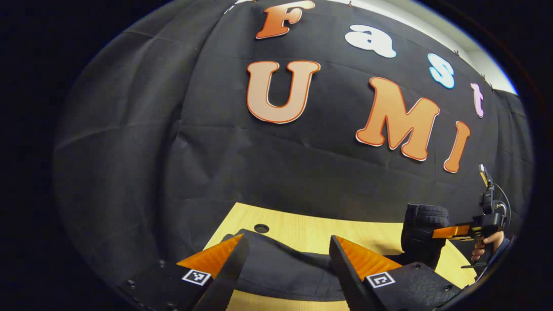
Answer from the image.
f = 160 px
Less than 0.3 metres from the camera: is that where the pale wooden tabletop at (297, 226) is?
(A) Yes (B) No
B
Tell which is farther away: the dark blue denim jeans at (277, 267) or the surface at (263, 95).
(A) the dark blue denim jeans at (277, 267) (B) the surface at (263, 95)
B
What's the z-distance of the surface at (214, 137) from the camera?
(A) 0.71 metres (B) 2.08 metres (C) 0.41 metres (D) 1.21 metres
A
From the camera, how far is the surface at (377, 183)?
(A) 0.35 metres (B) 0.57 metres
B
Would you say the surface at (246, 231) lies more than 0.74 metres from where the camera is?
(A) Yes (B) No
B
The surface at (193, 259) vs the surface at (364, 134), which is nearer the lens?
(A) the surface at (364, 134) (B) the surface at (193, 259)
B
Depth reading at the surface at (225, 64)?
(A) 0.90 metres (B) 1.33 metres (C) 0.41 metres (D) 0.61 metres
D
